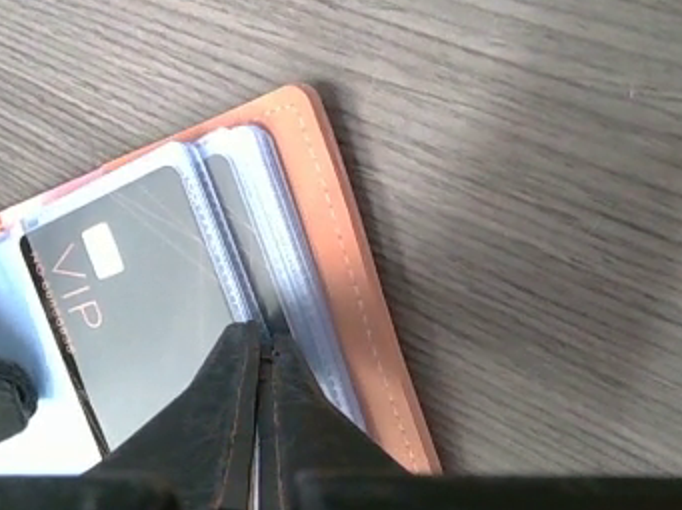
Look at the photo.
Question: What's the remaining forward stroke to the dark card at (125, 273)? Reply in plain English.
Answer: Only counting the approach direction, the dark card at (125, 273) is forward of the fingertip plane by 0.021 m.

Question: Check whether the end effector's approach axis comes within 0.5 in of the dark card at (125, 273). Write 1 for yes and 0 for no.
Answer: 0

